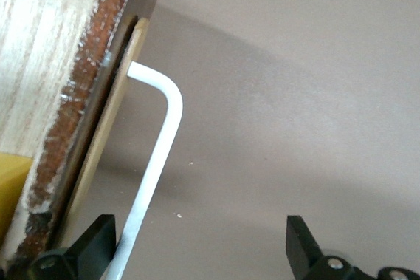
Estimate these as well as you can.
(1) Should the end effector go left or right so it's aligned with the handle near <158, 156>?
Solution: left
